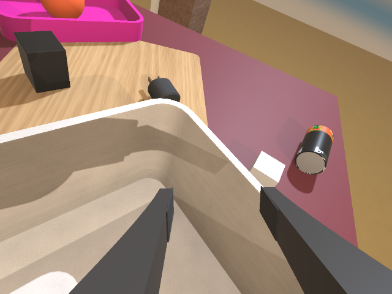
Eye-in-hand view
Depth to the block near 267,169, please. 23.0 centimetres.
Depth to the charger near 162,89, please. 27.0 centimetres.
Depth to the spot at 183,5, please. 157.1 centimetres.
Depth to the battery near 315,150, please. 26.3 centimetres.
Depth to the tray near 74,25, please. 31.3 centimetres.
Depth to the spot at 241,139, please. 29.1 centimetres.
